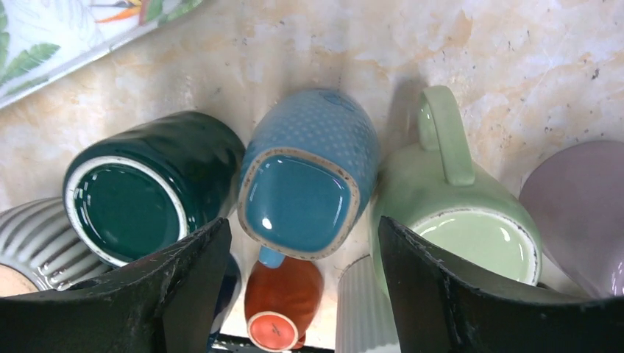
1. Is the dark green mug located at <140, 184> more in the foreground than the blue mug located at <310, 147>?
No
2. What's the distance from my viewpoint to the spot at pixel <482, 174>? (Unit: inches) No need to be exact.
7 inches
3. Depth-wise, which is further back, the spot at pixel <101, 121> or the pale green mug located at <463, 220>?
The spot at pixel <101, 121>
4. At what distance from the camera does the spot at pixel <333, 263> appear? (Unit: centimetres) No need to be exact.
27 centimetres
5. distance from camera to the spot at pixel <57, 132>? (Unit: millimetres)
254 millimetres
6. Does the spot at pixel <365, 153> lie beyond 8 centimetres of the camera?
Yes
